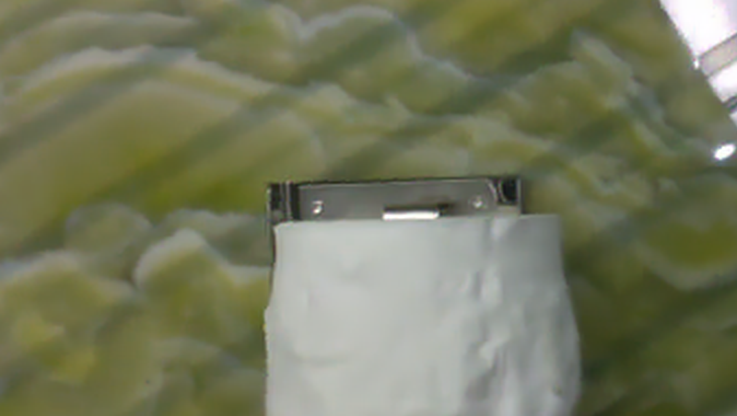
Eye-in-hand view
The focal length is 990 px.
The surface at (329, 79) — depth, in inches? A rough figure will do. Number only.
16
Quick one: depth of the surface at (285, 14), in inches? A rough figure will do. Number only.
16
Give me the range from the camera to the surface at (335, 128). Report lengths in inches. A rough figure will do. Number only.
16
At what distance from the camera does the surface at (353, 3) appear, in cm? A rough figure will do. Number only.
40
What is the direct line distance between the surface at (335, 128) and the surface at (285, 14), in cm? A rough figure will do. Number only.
5
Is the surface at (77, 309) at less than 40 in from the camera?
yes
